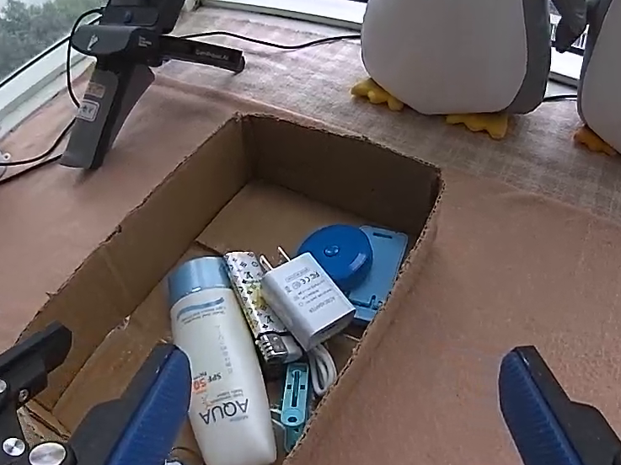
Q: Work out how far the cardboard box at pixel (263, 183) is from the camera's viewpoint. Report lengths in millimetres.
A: Estimated at 413 mm.
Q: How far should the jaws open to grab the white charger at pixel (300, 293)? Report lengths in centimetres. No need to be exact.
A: The white charger at pixel (300, 293): about 5 cm.
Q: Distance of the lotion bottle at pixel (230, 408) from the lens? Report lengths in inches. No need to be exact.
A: 10 in.
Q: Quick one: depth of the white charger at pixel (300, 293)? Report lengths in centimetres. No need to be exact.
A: That's 29 cm.
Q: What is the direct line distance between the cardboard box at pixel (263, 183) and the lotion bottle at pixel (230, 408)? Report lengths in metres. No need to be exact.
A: Straight line: 0.20 m.
